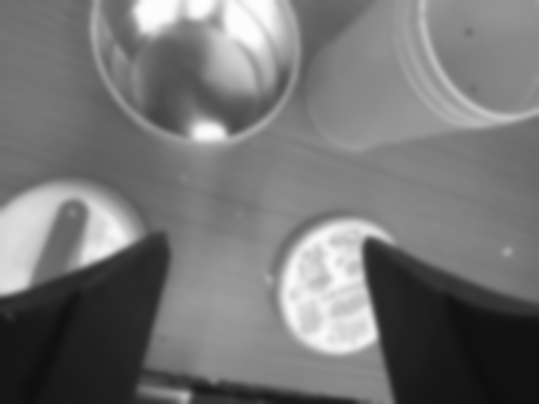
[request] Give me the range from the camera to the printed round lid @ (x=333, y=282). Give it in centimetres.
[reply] Around 30.5 centimeters
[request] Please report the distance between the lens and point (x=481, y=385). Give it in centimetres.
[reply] Around 7.0 centimeters
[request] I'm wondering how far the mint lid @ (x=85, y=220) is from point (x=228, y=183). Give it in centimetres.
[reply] Around 11.5 centimeters
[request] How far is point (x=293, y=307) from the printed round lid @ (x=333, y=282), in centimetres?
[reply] Around 4.3 centimeters
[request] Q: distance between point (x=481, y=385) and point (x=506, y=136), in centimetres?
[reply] Around 38.2 centimeters
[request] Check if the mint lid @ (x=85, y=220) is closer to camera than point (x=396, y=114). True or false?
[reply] False
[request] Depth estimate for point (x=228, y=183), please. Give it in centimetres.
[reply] Around 28.9 centimeters
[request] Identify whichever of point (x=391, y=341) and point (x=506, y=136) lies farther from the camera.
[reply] Point (x=506, y=136)
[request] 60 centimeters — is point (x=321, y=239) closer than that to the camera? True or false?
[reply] True
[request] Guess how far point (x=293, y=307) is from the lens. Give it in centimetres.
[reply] Around 29.6 centimeters
